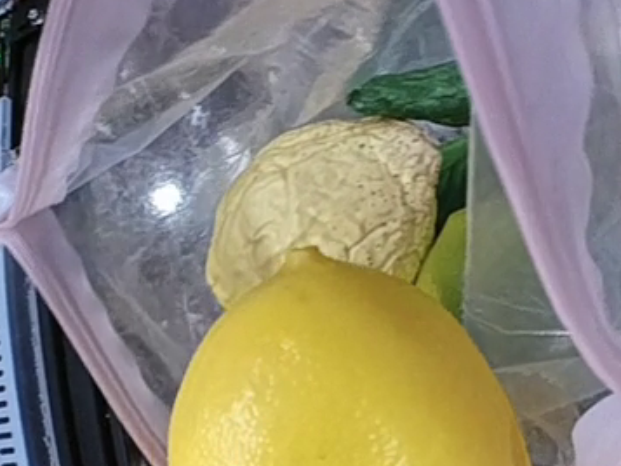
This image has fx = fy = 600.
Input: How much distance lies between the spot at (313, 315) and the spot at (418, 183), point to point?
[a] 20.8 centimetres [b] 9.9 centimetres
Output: [b]
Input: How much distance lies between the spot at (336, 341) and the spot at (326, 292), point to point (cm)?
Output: 0.8 centimetres
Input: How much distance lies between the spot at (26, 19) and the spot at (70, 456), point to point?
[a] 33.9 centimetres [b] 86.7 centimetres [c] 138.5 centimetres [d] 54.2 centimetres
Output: [a]
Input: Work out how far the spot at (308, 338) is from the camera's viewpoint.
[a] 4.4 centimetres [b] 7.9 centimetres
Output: [b]
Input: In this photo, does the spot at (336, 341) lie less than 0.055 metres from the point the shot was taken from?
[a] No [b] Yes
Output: [a]
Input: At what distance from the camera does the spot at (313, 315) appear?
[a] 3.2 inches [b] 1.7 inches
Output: [a]
